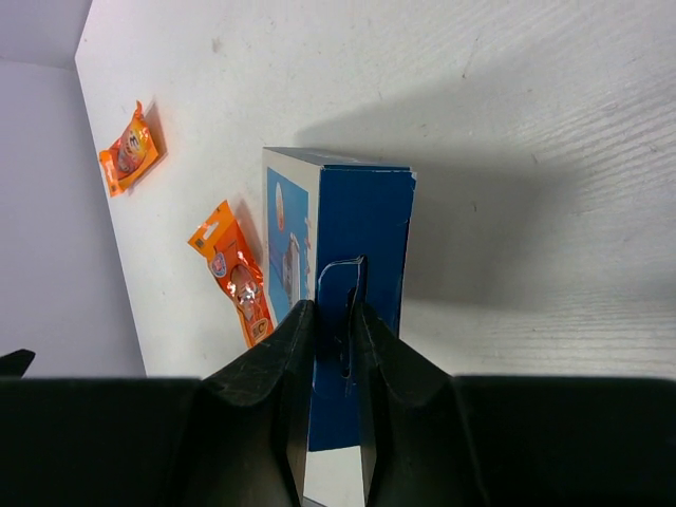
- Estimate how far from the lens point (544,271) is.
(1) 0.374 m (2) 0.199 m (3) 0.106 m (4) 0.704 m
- 2
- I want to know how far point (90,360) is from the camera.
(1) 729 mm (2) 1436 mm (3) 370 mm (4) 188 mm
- 1
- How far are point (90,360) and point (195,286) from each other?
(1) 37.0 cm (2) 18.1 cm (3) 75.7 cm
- 1
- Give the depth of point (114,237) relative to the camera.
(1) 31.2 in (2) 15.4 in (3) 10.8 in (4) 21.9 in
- 1
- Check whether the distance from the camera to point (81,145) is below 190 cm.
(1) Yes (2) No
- 1
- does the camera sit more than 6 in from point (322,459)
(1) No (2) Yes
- 2
